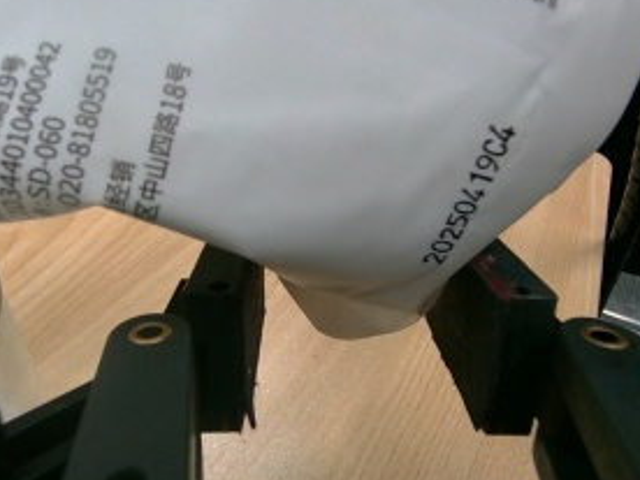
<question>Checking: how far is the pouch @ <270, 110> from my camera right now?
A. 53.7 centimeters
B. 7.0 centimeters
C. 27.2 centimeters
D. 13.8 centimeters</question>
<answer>B. 7.0 centimeters</answer>
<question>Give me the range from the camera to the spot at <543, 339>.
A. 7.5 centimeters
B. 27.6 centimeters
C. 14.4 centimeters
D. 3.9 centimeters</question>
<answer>A. 7.5 centimeters</answer>
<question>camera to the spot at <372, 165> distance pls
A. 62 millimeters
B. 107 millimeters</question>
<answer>A. 62 millimeters</answer>
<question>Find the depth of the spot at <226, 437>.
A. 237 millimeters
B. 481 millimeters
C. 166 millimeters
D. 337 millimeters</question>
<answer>C. 166 millimeters</answer>
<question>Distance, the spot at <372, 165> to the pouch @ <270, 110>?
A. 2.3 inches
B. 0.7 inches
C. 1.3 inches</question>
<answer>B. 0.7 inches</answer>
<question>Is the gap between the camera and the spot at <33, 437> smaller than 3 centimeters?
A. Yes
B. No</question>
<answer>B. No</answer>
